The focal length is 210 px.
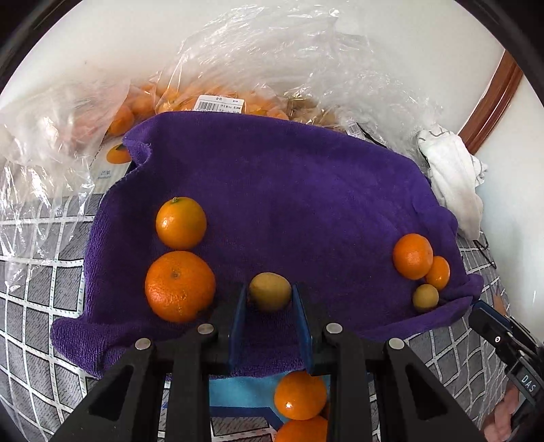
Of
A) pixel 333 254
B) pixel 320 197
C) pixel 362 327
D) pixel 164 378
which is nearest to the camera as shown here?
pixel 164 378

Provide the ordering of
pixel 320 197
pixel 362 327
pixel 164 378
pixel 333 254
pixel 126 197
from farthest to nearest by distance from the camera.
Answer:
pixel 320 197, pixel 333 254, pixel 362 327, pixel 126 197, pixel 164 378

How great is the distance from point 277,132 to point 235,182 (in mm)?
72

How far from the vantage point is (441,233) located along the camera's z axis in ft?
0.620

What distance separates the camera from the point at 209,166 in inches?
6.99

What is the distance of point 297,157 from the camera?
208mm

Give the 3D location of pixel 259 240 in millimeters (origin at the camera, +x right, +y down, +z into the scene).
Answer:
(-6, 3, 153)

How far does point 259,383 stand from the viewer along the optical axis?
0.108 meters

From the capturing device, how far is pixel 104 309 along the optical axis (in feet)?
0.254

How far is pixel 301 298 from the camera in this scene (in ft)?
0.343

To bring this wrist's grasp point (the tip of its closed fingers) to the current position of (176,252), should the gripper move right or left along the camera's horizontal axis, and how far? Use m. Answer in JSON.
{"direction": "left", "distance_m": 0.051}

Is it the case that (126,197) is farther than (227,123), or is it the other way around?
(227,123)

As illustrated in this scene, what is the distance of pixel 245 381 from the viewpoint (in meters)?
0.107

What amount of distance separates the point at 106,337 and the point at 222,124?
19.1 cm

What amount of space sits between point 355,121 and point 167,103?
0.240 m

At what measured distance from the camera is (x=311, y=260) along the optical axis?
15.4cm

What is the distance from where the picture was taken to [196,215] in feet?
0.400

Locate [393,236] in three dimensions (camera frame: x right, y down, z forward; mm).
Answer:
(127, 0, 187)

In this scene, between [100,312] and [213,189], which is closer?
[100,312]

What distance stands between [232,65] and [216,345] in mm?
289

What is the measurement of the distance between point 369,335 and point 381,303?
0.055 metres

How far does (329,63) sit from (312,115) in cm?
10.5

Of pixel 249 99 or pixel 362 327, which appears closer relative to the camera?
pixel 362 327

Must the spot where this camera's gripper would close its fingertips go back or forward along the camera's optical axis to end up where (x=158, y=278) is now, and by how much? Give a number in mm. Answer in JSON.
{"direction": "back", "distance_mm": 35}

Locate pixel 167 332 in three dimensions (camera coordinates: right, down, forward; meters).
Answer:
(-0.056, 0.053, 0.098)

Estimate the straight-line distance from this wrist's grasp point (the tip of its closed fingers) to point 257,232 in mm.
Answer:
46

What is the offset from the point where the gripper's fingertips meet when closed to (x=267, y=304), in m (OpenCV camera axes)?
(-0.001, 0.005, -0.014)
